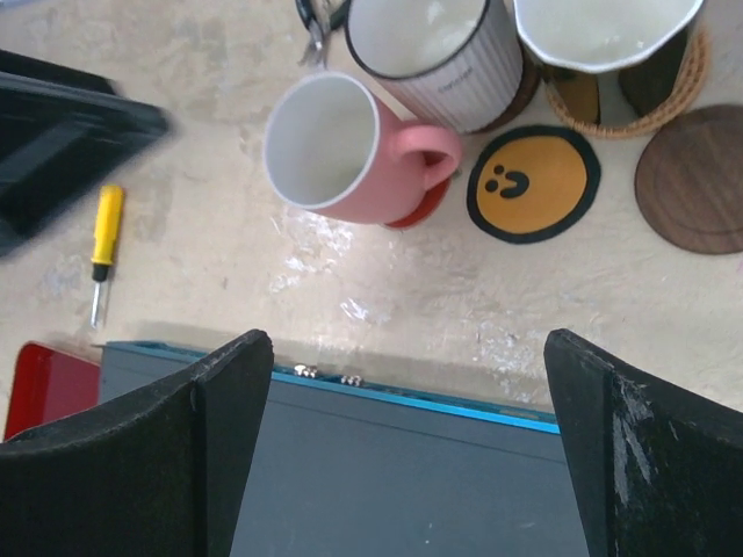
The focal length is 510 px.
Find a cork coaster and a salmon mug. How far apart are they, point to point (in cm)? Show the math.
Cork coaster: pixel (723, 168), depth ≈ 29.5 cm
Salmon mug: pixel (354, 186), depth ≈ 28.1 cm
Gap in the image plane ≈ 21.6 cm
Depth gap = 29.5 - 28.1 = 1.4 cm
Total distance = √(gap in the image plane² + depth gap²) = √(21.6² + 1.4²) = 21.6 cm
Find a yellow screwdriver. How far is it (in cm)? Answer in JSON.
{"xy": [112, 202], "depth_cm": 51.2}
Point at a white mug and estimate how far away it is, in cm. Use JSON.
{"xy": [435, 46], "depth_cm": 32.3}
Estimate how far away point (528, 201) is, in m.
0.345
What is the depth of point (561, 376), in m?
0.135
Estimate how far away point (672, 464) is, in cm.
7.8
